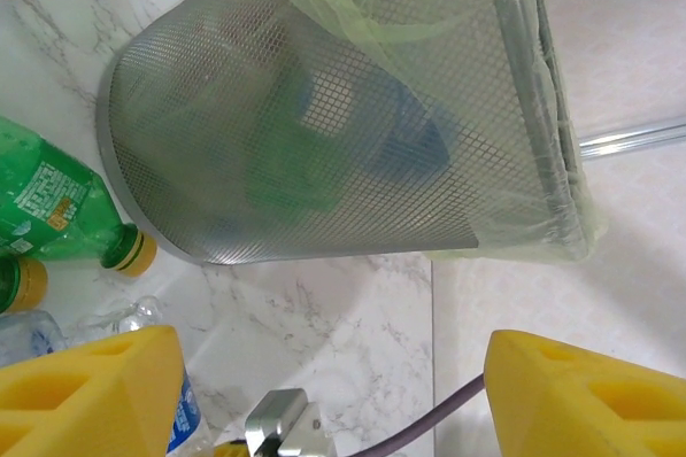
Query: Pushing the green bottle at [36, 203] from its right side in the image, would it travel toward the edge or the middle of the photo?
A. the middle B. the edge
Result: B
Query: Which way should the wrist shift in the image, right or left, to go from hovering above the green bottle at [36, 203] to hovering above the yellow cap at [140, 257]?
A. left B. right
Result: B
